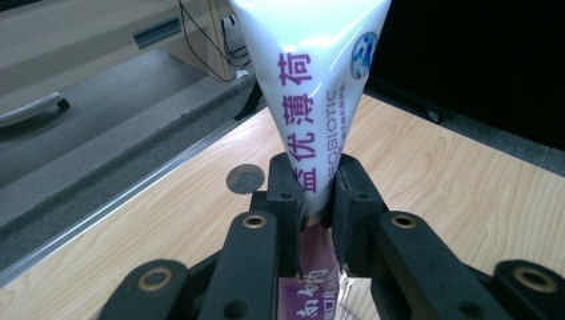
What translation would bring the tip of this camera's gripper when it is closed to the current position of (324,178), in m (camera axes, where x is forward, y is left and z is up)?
(-0.027, -0.003, 0.002)

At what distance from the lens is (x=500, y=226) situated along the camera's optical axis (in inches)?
12.05

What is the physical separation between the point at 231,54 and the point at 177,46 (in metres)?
0.32

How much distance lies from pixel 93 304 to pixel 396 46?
1.27 metres

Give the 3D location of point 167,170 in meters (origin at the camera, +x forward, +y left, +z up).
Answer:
(1.225, 0.490, -0.041)

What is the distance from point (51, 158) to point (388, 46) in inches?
61.04

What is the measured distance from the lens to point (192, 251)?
307 mm

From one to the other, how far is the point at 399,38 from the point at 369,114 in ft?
2.90

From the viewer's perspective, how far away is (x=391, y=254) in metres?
0.06

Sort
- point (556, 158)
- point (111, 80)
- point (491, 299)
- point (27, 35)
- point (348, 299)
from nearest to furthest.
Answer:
point (491, 299) < point (348, 299) < point (27, 35) < point (556, 158) < point (111, 80)

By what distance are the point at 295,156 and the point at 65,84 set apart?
1320mm

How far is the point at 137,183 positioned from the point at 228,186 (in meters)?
0.98

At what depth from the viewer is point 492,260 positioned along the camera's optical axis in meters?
0.28

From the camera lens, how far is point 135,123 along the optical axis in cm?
140.8

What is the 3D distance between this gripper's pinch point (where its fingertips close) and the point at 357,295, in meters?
0.19

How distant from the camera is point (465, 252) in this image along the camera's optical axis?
0.29 metres

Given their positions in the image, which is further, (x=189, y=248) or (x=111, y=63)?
(x=111, y=63)

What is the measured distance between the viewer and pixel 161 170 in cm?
122.7

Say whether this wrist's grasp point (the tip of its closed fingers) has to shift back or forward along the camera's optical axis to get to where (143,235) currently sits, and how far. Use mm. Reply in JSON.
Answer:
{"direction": "forward", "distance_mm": 210}

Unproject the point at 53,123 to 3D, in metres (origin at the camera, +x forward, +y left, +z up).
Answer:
(1.447, 1.155, 0.186)

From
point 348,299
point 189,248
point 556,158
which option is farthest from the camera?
point 556,158

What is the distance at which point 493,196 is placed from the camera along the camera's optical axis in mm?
331

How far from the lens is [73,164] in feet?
4.07

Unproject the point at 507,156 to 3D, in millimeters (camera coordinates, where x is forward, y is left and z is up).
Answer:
(370, -289, 5)

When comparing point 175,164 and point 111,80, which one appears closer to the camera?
point 175,164

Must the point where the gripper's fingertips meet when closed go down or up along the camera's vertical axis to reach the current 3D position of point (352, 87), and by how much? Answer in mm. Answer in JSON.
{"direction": "up", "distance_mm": 26}

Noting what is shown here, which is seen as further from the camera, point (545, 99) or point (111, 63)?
point (111, 63)
